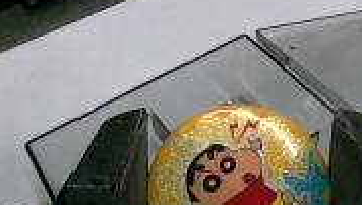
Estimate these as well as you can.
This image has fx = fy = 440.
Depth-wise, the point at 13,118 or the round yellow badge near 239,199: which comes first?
The round yellow badge near 239,199.
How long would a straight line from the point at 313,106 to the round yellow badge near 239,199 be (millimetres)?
132mm.
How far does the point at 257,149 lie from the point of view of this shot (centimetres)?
8.8cm.
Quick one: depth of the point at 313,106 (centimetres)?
20.5cm.
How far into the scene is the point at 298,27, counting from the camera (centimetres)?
24.8cm.
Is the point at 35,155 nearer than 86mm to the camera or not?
No.
